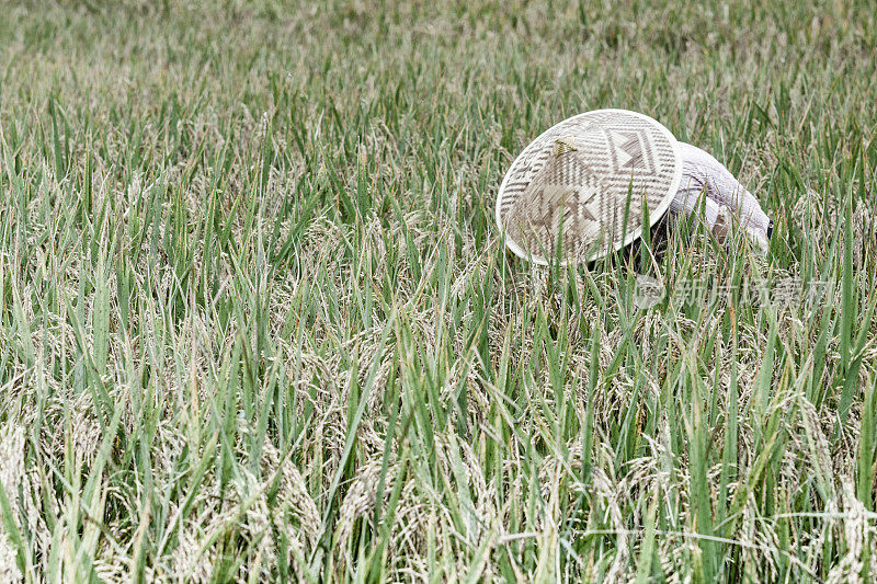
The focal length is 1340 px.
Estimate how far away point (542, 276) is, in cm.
300.4
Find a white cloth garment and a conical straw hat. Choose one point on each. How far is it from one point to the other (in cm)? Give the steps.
White cloth garment: at (718, 197), depth ≈ 332.3 cm
Conical straw hat: at (589, 186), depth ≈ 326.6 cm
Difference in the image plane ≈ 32.7 cm
Depth difference = 332.3 - 326.6 = 5.7 cm
Total distance = √(difference in the image plane² + depth difference²) = √(32.7² + 5.7²) = 33.2 cm
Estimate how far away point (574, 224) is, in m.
3.236
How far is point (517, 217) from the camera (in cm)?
332.3
